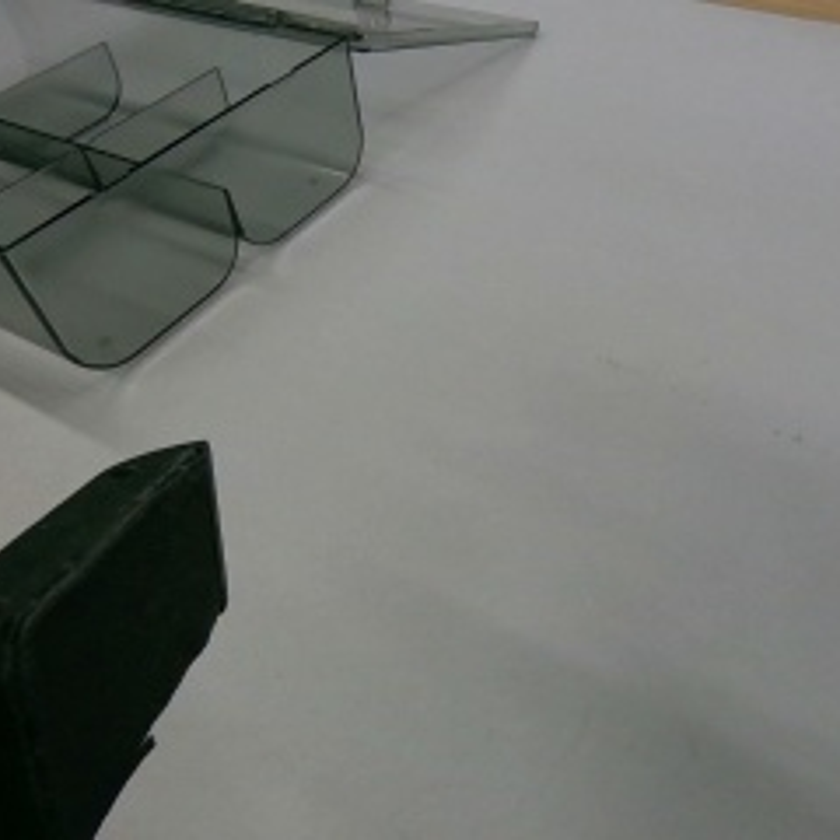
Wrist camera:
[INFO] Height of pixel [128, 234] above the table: 32 millimeters
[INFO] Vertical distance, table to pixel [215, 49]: 32 millimeters
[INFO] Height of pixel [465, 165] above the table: 0 millimeters
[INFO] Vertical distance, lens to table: 132 millimeters
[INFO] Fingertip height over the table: 43 millimeters
